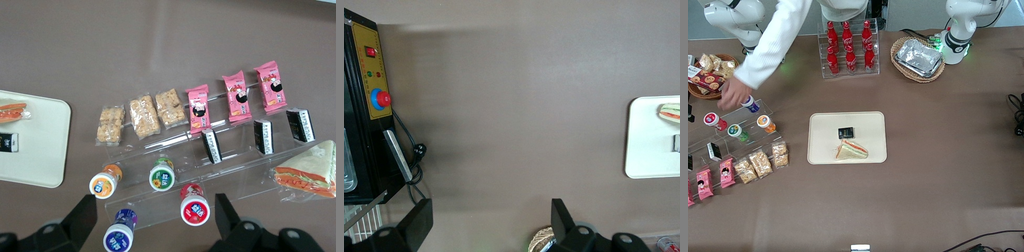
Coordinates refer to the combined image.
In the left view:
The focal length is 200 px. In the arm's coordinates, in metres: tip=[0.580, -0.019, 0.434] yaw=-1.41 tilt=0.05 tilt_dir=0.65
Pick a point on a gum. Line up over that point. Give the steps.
Gum: at (162, 176)
Spot straight below the gripper: (171, 131)
Error right in the picture ≈ -0.016 m
Error up in the picture ≈ -0.078 m
Picture right, in the arm's axes = (cos(yaw), sin(yaw)) = (cos(-1.41), sin(-1.41)) = (0.160, -0.987)
Picture up, in the arm's axes = (-sin(yaw), cos(yaw)) = (0.987, 0.160)
Move = error right × picture right + error up × picture up = -0.016 × (0.160, -0.987) + (-0.078) × (0.987, 0.160) = (-0.080, 0.003) m
Goal = tip + move = (0.580, -0.019) + (-0.080, 0.003) = (0.500, -0.016) m
Length of the move = √((-0.080)² + 0.003²) = 0.080 m
Lined up already (within 0.02 m)? 0.080 ≥ 0.02, so no
